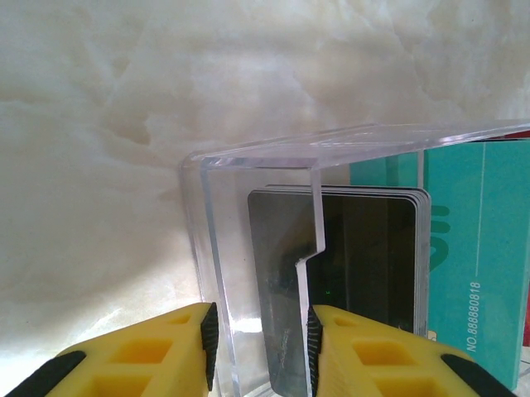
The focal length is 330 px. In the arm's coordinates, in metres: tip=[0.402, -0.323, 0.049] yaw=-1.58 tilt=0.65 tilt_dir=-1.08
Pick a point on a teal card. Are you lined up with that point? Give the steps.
Teal card: pixel (477, 182)
Going straight down, the gripper lands at: (213, 282)
Gap right in the picture ~ 0.058 m
Gap up in the picture ~ 0.040 m
Picture right, in the arm's axes = (cos(yaw), sin(yaw)) = (cos(-1.58), sin(-1.58)) = (-0.009, -1.000)
Picture up, in the arm's axes = (-sin(yaw), cos(yaw)) = (1.000, -0.009)
Move = gap right * picture right + gap up * picture up = 0.058 * (-0.009, -1.000) + 0.040 * (1.000, -0.009) = (0.039, -0.058) m
Goal = tip + move = (0.402, -0.323) + (0.039, -0.058) = (0.441, -0.381) m
Distance to move = sqrt(0.039**2 + (-0.058)**2) = 0.070 m
Lined up (within 0.02 m)? 0.070 >= 0.02, so no
